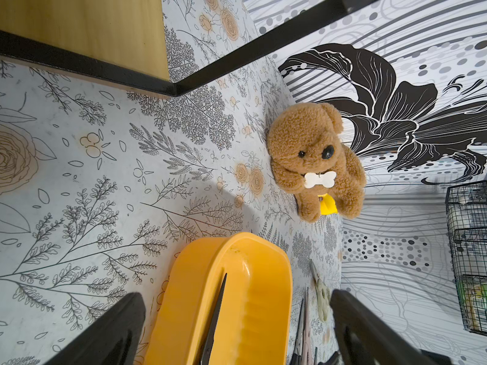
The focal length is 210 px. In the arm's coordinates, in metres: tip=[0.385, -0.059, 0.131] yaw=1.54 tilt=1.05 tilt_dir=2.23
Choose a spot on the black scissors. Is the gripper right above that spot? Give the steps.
Black scissors: at (208, 345)
Going straight down, the gripper lands at: (115, 261)
Gap right in the picture ~ 0.094 m
Gap up in the picture ~ -0.097 m
Picture right, in the arm's axes = (cos(yaw), sin(yaw)) = (cos(1.54), sin(1.54)) = (0.031, 1.000)
Picture up, in the arm's axes = (-sin(yaw), cos(yaw)) = (-1.000, 0.031)
Move = gap right * picture right + gap up * picture up = 0.094 * (0.031, 1.000) + (-0.097) * (-1.000, 0.031) = (0.100, 0.091) m
New position = tip + move = (0.385, -0.059) + (0.100, 0.091) = (0.485, 0.032) m
Distance to move = sqrt(0.100**2 + 0.091**2) = 0.135 m
Lined up (within 0.02 m)? 0.135 >= 0.02, so no
